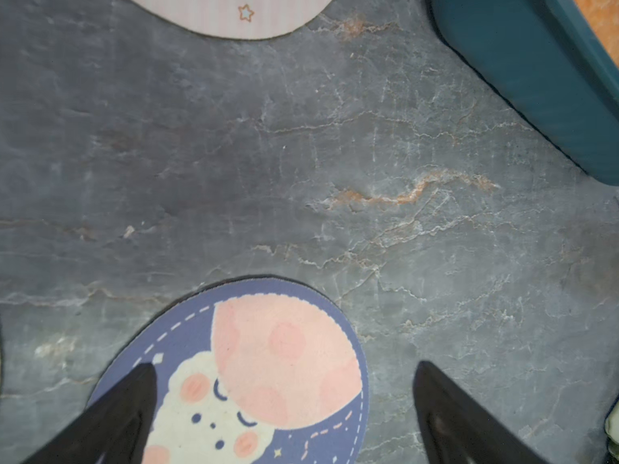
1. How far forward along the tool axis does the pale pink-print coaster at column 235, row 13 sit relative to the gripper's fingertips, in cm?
The fingertips would draw level with the pale pink-print coaster at column 235, row 13 after a forward move of 11.5 centimetres.
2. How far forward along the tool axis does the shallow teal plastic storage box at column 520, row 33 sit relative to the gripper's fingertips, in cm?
The fingertips would draw level with the shallow teal plastic storage box at column 520, row 33 after a forward move of 12.7 centimetres.
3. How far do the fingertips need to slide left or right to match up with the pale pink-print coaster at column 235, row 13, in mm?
The horizontal offset in the image from the tool tip to the pale pink-print coaster at column 235, row 13 is 22 millimetres left.
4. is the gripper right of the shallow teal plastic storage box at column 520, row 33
No.
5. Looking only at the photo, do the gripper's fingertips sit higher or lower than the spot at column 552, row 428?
The gripper's fingertips are higher in the photo.
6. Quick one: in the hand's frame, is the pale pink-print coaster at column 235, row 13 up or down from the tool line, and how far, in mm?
The up/down offset of the pale pink-print coaster at column 235, row 13 from the tool axis, in the gripper frame, is 118 millimetres up.
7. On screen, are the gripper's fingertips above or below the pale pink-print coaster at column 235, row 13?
In the frame, the gripper's fingertips are below the pale pink-print coaster at column 235, row 13.
